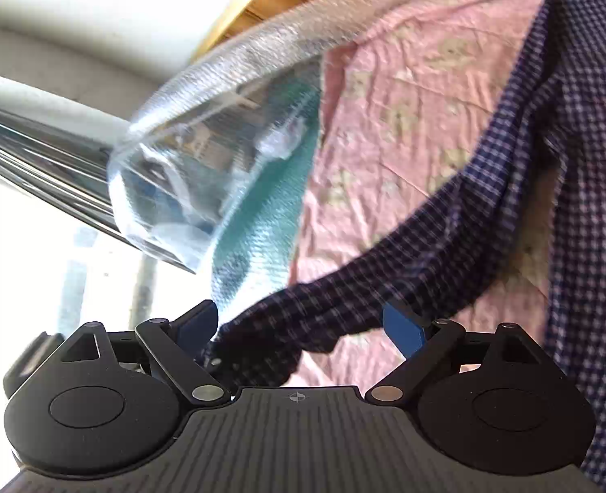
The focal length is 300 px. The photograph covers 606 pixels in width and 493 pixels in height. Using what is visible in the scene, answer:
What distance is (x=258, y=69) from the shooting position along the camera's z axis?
46.0 cm

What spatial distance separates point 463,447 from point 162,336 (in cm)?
8.3

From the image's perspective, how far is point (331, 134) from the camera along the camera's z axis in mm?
534

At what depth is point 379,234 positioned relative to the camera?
0.38 meters

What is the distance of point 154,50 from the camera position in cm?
53.7

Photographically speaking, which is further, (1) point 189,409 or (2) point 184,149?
(2) point 184,149

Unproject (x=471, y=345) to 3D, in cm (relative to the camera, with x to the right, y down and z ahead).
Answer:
(5.1, 3.0, 7.8)

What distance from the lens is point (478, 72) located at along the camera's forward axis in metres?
0.30

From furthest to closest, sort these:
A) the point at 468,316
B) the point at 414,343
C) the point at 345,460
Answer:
1. the point at 468,316
2. the point at 414,343
3. the point at 345,460

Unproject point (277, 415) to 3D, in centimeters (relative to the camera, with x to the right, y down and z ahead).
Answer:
(-0.5, 3.3, 5.3)

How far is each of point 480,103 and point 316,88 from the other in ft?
1.11

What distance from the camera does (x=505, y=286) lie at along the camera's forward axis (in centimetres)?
23.2

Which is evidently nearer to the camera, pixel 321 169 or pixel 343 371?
pixel 343 371

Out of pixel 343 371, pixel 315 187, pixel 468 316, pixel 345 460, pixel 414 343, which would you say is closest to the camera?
pixel 345 460

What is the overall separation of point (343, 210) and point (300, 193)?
0.464 ft

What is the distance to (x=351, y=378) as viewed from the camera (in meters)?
0.34

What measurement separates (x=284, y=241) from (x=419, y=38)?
0.44 meters

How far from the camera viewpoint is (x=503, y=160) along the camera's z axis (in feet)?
0.74

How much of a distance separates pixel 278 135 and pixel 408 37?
1.090 ft

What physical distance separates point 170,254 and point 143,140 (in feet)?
1.05

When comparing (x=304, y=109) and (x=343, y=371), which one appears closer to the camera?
(x=343, y=371)

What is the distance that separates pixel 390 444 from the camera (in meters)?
0.04

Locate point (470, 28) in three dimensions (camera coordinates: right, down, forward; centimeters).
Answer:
(25.2, -32.3, 31.2)
